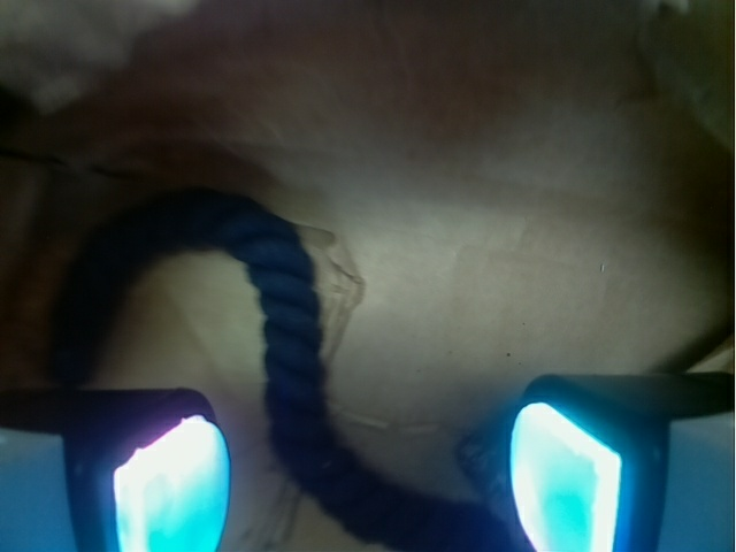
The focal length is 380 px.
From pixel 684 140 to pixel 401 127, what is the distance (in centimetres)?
7.1

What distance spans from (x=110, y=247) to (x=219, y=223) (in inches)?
1.48

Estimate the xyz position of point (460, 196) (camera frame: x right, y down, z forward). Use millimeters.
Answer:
(34, -26, 116)

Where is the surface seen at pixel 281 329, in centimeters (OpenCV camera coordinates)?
(-2.0, 1.4, 11.1)

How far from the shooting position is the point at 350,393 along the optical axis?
120 mm

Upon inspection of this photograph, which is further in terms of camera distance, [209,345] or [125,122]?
[209,345]

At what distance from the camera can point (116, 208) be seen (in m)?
0.119

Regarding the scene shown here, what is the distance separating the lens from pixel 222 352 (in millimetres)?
123

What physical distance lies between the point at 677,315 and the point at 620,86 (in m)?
0.075

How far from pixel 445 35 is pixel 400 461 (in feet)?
0.388

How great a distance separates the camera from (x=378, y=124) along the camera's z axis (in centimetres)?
10.7

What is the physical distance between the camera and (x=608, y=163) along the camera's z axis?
10.0 cm

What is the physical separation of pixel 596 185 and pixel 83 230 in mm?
158

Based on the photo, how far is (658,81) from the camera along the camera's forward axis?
0.242 feet

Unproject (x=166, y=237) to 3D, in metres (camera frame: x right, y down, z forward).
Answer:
(-0.058, -0.014, 0.119)

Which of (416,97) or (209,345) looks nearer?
(416,97)

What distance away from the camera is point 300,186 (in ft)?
0.395

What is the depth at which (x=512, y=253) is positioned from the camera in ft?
0.383

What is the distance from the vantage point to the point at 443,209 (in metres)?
0.117

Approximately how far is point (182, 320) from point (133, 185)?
1.81 inches
